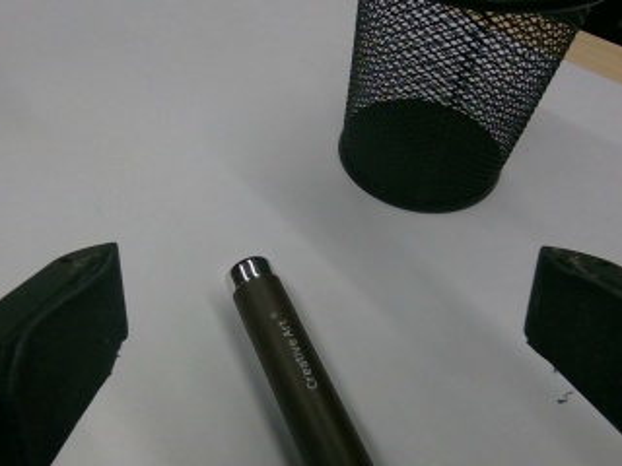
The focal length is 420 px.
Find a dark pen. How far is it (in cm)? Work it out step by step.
Location: (294, 373)
Edges: (269, 381), (318, 356)
Size in the image = √((318 - 269)² + (381 - 356)²) = 55 px
True size ≈ 1.8 cm
Distance = focal length × true size / size in the image = 420 × 1.8 / 55 = 13.7 cm
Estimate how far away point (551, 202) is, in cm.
20.2
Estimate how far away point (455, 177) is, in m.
0.184
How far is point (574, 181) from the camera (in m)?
0.211
